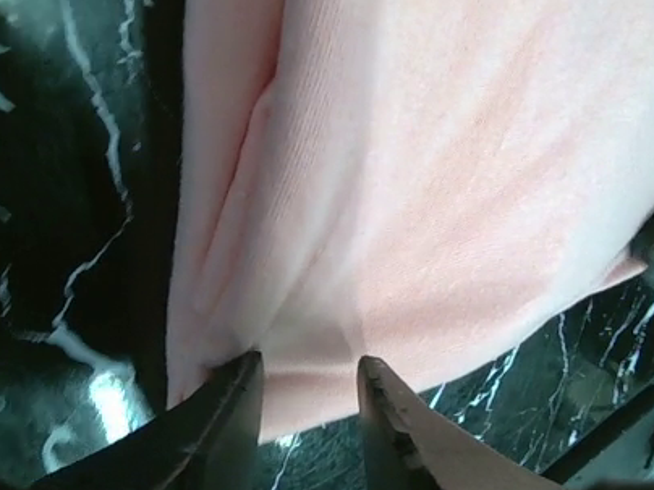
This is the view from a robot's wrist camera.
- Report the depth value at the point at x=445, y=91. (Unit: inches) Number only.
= 6.0
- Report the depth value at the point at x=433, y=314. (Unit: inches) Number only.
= 7.6
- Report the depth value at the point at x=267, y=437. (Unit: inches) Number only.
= 6.5
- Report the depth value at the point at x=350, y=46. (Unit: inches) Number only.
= 4.8
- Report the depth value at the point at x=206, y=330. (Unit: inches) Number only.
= 5.3
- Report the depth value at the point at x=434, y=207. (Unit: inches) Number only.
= 6.8
